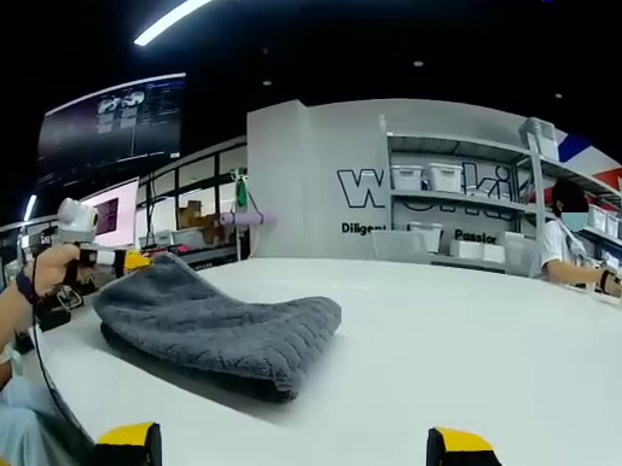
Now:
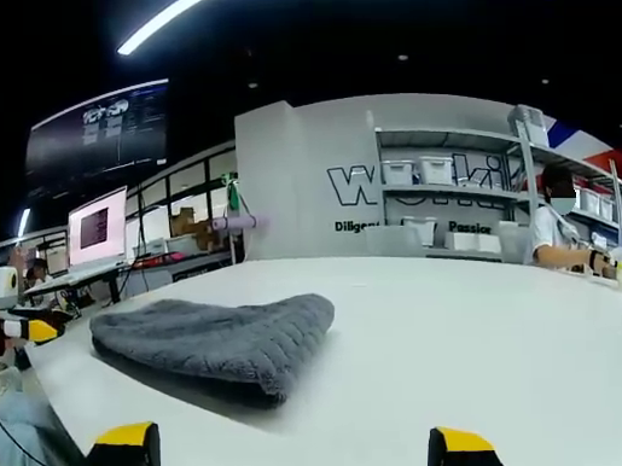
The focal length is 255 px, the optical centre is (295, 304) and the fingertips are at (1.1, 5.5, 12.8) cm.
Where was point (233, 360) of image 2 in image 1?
[249, 357]
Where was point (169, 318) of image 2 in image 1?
[179, 311]
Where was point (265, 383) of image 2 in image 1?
[278, 380]
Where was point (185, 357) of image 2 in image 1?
[199, 352]
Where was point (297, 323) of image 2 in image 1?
[308, 324]
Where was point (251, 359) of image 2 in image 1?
[266, 357]
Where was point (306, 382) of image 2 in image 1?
[314, 380]
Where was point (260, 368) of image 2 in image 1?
[274, 366]
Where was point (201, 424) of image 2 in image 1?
[210, 418]
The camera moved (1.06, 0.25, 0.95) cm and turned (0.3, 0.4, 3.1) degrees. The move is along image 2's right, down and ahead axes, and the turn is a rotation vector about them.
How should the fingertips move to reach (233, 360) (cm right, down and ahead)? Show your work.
In image 1: (249, 357)
Lens distortion: small
With the camera's turn undone = (249, 357) rotated by (-0.3, -0.4, -3.1) degrees = (250, 361)
Parallax in x = 250 − 233 = 17 px
Pixels from centre = 250 − 295 = -45 px
Depth = (focal length × move right − pixels from centre × move ahead) ÷ parallax = (255 × 1.06 − (-45) × 0.95) ÷ 17 = (270.3 − (-42.75)) ÷ 17 = 313.05 ÷ 17 = 18.4 cm
Right of the camera = (x − centre x) × depth ÷ focal length = (233 − 295) × 18.4 ÷ 255 = -4.5 cm
Down from the camera = (y − centre y) × depth ÷ focal length = (360 − 304) × 18.4 ÷ 255 = 4.0 cm
From the fingertips = (right, down, depth) − fingertips = (-4.5, 4.0, 18.4) − (1.1, 5.5, 12.8) = (-5.6, -1.5, 5.6) cm
If I closed now, would that point be between the fingertips? no
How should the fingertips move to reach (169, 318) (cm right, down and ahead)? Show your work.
In image 1: (179, 311)
Lens distortion: small
With the camera's turn undone = (179, 311) rotated by (-0.3, -0.4, -3.1) degrees = (177, 319)
Parallax in x = 177 − 169 = 8 px, too small to triangulate
Estimated depth ≈ 30.6 cm
Right of the camera ≈ -16.5 cm
Down from the camera ≈ 1.7 cm
From the fingertips = (right, down, depth) − fingertips = (-16.5, 1.7, 30.6) − (1.1, 5.5, 12.8) = (-17.6, -3.8, 17.8) cm
If I closed now, would that point be between the fingertips? no
